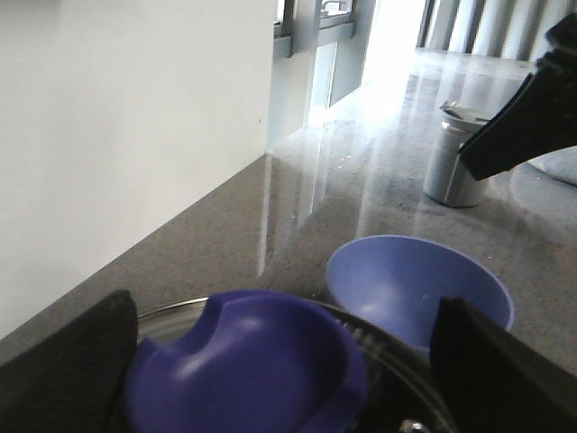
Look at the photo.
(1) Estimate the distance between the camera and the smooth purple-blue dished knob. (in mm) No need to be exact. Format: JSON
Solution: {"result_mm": 124}
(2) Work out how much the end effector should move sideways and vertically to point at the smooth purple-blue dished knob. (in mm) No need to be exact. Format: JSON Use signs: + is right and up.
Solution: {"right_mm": -6, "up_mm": -15}
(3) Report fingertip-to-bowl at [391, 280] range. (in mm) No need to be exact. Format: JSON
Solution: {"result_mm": 330}
